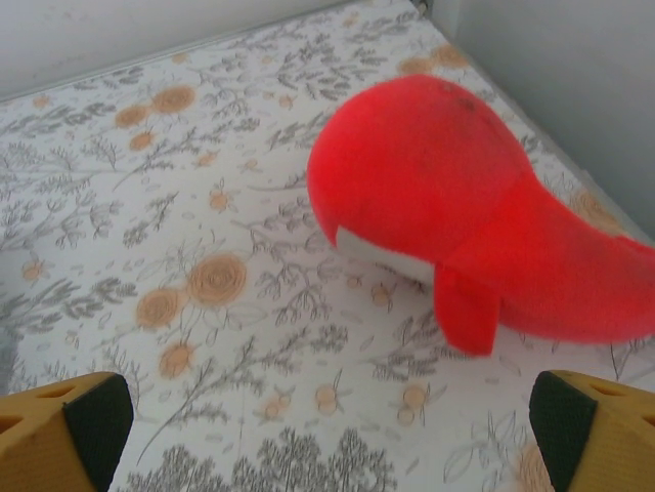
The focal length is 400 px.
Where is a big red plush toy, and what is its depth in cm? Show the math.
Location: (426, 190)
Edge pixels: (336, 112), (602, 342)
Apparent size = sqrt((602 - 336)^2 + (342 - 112)^2) = 352 px
Actual size ≈ 17.7 cm
Depth = focal length * actual size / apparent size = 400 * 17.7 / 352 = 20.1 cm
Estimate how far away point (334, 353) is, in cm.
23.4
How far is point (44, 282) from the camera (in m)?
0.28
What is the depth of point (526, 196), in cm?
19.2
